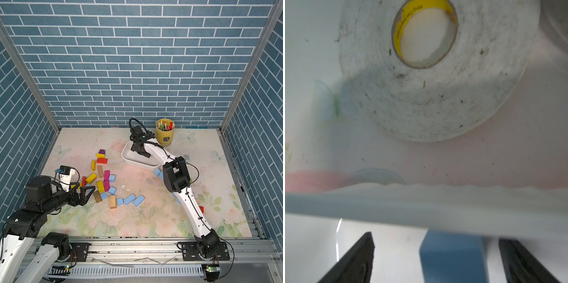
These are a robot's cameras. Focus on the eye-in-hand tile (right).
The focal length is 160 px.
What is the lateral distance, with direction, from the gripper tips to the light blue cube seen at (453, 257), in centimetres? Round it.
Right by 1 cm
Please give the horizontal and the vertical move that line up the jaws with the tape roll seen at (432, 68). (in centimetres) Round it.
Left by 0 cm / up by 8 cm
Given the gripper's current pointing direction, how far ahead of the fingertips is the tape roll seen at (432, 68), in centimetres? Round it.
5 cm
